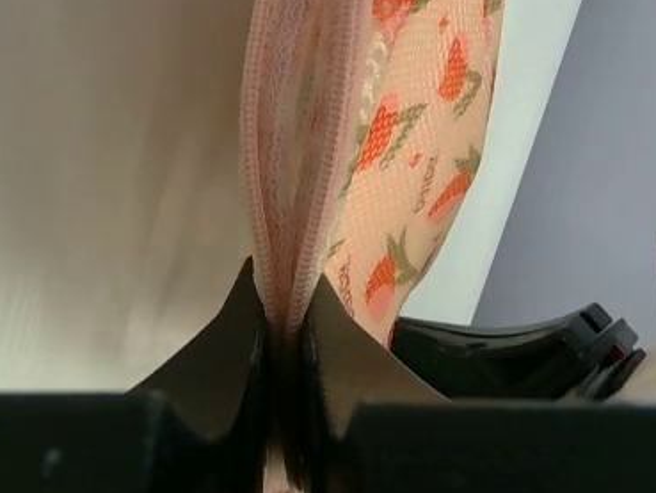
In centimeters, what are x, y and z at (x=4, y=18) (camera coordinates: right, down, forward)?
(-7.8, -5.4, 16.0)

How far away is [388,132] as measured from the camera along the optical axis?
161 millimetres

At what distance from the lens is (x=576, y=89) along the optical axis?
28.86 inches

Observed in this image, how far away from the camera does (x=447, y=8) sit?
0.564 feet

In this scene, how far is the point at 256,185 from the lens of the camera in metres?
0.113

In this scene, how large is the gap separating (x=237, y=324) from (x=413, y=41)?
8.5 centimetres

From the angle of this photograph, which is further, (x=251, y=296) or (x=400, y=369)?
(x=251, y=296)

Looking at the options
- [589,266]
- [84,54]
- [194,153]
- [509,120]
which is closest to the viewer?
[84,54]

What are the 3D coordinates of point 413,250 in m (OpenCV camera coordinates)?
(0.025, 0.001, 0.209)

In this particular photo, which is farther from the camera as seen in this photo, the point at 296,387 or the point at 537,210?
the point at 537,210

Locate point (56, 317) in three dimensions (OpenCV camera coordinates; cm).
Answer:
(-8.3, 2.2, 21.0)

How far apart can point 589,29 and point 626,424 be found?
77.4 cm

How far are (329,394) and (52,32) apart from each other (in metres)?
0.136

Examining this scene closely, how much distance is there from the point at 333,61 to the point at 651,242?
0.679m

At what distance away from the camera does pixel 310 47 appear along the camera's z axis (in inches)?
4.41

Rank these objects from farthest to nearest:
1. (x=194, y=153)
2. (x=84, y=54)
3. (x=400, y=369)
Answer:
(x=194, y=153) > (x=84, y=54) > (x=400, y=369)

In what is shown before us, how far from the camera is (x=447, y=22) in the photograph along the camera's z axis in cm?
17.3

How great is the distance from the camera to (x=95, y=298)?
0.222 m

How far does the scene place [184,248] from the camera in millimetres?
254

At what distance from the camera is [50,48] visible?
0.569 feet

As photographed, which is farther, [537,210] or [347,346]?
[537,210]

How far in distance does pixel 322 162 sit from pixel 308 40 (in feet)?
0.070

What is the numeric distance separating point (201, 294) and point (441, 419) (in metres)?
0.246
